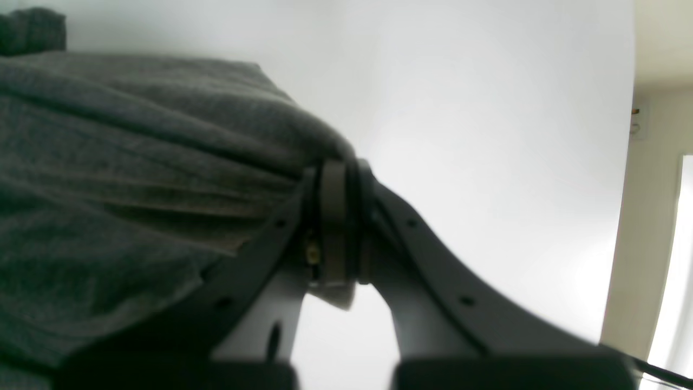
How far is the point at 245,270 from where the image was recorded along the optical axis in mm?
68

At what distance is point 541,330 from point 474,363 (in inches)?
0.89

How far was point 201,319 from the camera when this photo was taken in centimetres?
5.4

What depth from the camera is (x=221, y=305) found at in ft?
0.193

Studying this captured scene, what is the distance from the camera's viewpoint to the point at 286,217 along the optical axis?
8.8 centimetres

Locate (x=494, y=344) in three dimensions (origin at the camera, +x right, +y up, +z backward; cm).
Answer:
(2.4, -2.5, -4.9)

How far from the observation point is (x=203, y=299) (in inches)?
2.31

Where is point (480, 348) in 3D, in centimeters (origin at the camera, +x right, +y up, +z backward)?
(2.2, -2.5, -4.9)

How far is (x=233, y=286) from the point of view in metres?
0.062

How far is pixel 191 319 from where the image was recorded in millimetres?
54

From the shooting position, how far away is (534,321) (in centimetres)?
5.4

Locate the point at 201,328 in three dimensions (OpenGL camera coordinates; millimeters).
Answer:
(-25, -23, -52)

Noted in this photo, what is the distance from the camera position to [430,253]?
0.071 metres
